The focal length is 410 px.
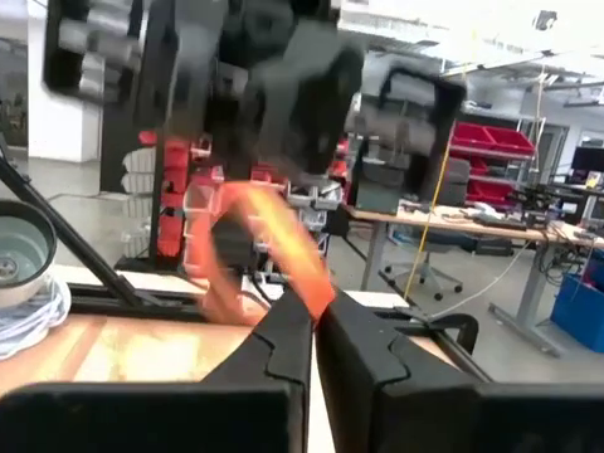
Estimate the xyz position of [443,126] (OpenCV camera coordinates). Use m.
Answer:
(0.067, -0.048, 0.199)

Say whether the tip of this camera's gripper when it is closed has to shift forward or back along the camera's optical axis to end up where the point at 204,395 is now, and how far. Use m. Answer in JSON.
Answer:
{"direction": "back", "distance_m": 0.076}

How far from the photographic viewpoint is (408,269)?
12.113 feet

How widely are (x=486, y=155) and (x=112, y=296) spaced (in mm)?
4629

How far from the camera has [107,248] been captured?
286.0 centimetres

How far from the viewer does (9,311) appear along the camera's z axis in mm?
489

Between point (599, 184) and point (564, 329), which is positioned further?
point (599, 184)

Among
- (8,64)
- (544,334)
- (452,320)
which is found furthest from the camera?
(8,64)

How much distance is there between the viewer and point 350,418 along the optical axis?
7.3 centimetres

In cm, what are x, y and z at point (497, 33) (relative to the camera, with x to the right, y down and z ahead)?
(214.1, -212.7, 461.8)

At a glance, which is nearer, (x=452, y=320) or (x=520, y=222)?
(x=452, y=320)

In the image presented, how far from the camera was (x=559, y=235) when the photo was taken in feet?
8.17

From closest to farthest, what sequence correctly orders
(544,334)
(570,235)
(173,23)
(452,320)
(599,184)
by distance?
(173,23) → (452,320) → (570,235) → (544,334) → (599,184)

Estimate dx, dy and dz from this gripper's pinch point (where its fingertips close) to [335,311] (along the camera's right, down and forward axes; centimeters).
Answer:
(0.5, -0.1, -2.3)

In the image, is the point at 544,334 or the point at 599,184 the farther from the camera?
the point at 599,184

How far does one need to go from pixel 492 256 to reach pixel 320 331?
16.581ft

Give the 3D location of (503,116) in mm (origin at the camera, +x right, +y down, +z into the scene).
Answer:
(2473, -1357, 5184)

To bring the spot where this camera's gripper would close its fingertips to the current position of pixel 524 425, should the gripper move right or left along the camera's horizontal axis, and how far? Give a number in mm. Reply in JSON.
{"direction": "right", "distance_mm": 17}

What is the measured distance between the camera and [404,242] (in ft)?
13.79

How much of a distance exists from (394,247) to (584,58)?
3192 millimetres

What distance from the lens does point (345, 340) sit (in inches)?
2.91

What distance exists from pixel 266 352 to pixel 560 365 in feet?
10.21

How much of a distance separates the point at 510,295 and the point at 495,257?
3.584 feet

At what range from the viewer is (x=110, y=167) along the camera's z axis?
380.1cm

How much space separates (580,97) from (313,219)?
4511 mm

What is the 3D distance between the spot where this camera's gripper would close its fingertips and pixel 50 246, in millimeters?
483

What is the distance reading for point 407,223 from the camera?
90.27 inches
